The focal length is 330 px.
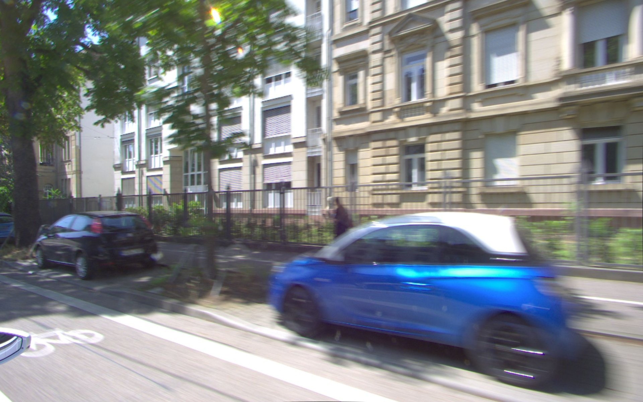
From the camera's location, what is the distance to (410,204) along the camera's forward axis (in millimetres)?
14167

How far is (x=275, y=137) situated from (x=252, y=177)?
8.50 ft

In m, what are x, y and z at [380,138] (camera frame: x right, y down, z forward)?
(2.66, -2.97, 14.80)

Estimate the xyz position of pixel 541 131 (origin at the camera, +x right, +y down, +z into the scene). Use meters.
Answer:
(7.83, -2.59, 11.74)

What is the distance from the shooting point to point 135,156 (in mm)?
26302

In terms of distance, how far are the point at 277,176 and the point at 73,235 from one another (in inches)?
453

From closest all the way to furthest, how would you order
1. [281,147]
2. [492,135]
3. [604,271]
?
[604,271], [492,135], [281,147]

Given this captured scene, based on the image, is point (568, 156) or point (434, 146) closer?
point (568, 156)

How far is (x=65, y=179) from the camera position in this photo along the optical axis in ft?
111

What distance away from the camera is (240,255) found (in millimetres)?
9798

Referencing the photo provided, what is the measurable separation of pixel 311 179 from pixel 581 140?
37.4ft

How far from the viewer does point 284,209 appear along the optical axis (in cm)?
1056

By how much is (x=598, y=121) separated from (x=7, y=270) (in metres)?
18.0

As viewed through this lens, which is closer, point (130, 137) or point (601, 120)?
point (601, 120)

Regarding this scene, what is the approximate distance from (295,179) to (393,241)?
14354mm

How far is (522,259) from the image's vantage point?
3035mm

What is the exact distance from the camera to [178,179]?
78.0 feet

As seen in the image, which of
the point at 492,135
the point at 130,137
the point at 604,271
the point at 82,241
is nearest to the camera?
the point at 604,271

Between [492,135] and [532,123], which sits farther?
[492,135]

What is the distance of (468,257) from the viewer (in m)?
3.21

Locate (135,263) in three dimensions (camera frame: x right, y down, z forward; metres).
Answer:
(-5.17, 1.50, 9.12)

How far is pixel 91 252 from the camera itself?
7273mm

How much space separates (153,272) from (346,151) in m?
10.5
